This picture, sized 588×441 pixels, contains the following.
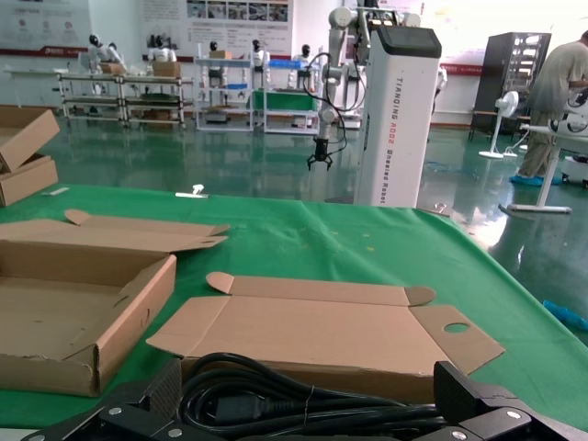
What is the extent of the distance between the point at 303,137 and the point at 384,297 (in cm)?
446.8

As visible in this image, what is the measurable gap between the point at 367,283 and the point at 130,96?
201.70 inches

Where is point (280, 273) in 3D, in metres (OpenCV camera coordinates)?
(-0.022, 0.074, 0.520)

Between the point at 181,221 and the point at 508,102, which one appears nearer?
the point at 181,221

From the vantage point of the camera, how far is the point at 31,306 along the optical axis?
422 millimetres

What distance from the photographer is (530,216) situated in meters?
2.778

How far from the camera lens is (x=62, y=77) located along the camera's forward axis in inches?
186.15

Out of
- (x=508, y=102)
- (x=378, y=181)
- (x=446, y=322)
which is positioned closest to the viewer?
(x=446, y=322)

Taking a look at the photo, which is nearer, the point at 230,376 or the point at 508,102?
the point at 230,376

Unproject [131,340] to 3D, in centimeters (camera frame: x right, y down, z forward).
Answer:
(-16.3, 11.8, 35.6)

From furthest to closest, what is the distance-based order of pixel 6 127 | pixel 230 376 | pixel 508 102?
pixel 508 102 → pixel 6 127 → pixel 230 376

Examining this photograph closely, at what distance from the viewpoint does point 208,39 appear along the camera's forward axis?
515.2 centimetres

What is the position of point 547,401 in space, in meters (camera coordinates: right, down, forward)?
(0.235, 0.169, 0.333)

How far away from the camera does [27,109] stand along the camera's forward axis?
2.587ft

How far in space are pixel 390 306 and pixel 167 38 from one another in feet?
19.066

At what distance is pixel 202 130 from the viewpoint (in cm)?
478.1

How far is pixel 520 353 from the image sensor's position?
1.278 ft

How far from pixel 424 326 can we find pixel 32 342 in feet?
1.349

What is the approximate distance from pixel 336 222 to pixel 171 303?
0.363 metres

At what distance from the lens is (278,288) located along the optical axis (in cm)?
47.4

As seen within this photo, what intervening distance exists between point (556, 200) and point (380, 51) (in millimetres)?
2676

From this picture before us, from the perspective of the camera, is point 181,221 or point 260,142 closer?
point 181,221

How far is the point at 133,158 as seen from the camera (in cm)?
360.7
